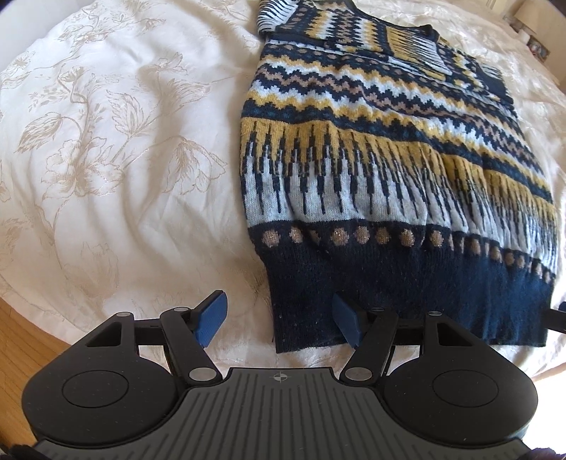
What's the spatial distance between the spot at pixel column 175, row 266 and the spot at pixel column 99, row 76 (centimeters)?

24.4

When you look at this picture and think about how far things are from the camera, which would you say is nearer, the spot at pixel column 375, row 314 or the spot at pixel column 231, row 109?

spot at pixel column 375, row 314

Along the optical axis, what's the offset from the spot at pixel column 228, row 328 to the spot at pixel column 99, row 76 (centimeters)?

4.5

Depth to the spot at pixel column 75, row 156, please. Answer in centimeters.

16.8

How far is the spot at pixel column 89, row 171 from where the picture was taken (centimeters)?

16.8

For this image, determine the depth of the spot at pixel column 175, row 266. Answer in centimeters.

16.5

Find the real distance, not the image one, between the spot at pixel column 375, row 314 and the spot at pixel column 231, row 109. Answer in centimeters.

18.3

